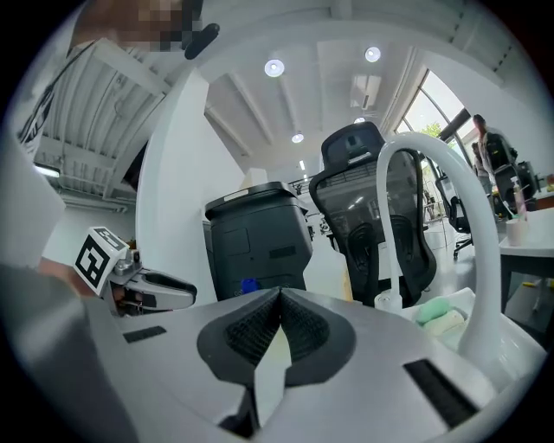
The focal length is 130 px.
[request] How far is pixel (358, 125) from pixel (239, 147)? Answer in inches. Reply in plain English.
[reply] Between pixel (358, 125) and pixel (239, 147), the distance is 249.8 in.
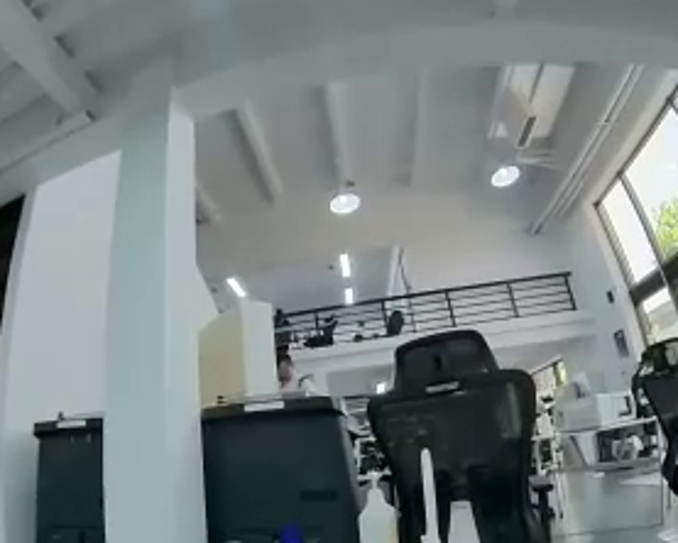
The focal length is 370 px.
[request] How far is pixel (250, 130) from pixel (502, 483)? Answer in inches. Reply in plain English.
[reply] Between pixel (250, 130) and pixel (502, 483), the distance is 219.8 in.
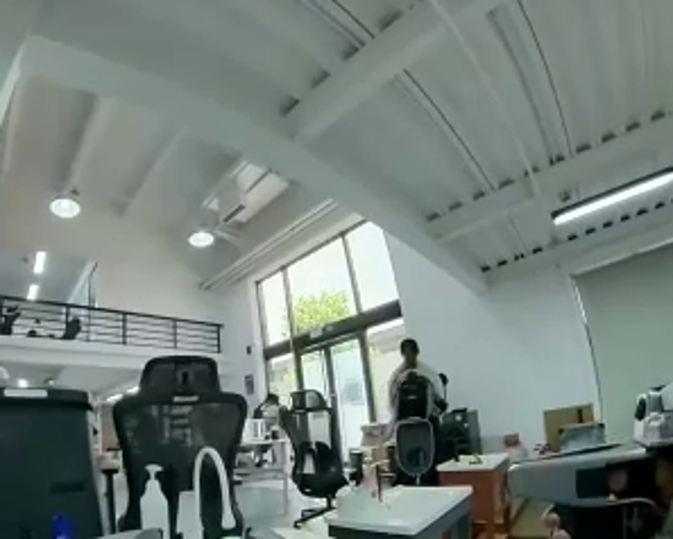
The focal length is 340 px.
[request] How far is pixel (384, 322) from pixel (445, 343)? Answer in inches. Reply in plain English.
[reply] Between pixel (384, 322) and pixel (445, 343), the distance is 41.4 in.
